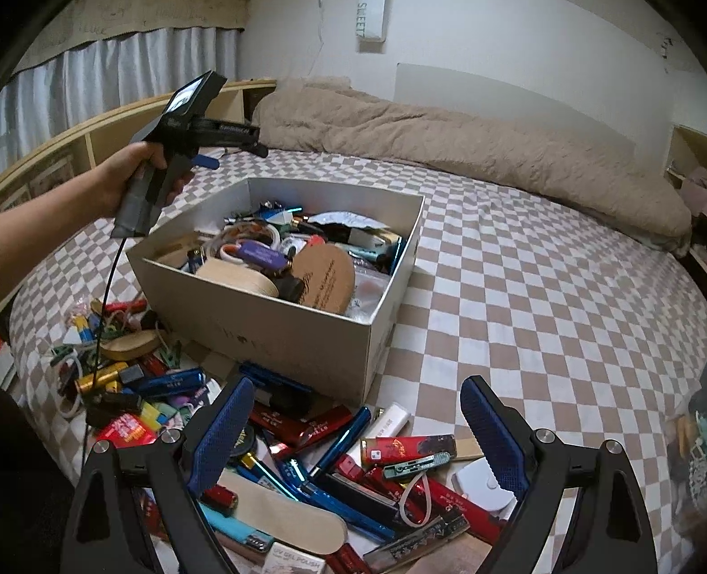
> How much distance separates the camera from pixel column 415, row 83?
roughly 95.3 cm
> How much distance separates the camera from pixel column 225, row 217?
roughly 41.2 cm
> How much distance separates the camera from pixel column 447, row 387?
roughly 25.8 cm
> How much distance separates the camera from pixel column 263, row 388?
roughly 25.6 cm
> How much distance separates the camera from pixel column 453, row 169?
roughly 83.2 cm
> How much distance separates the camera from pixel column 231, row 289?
roughly 19.9 cm
